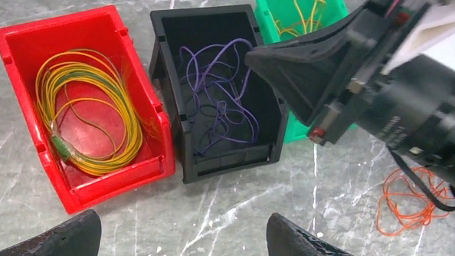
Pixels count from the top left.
[request] Toward the small red box at 33,41: must the black bin at 229,126 shift left or right in the frame?
[reply] left
[request] Relative to the black bin at 229,126, is the small red box at 33,41 up or down in the image?
[reply] up
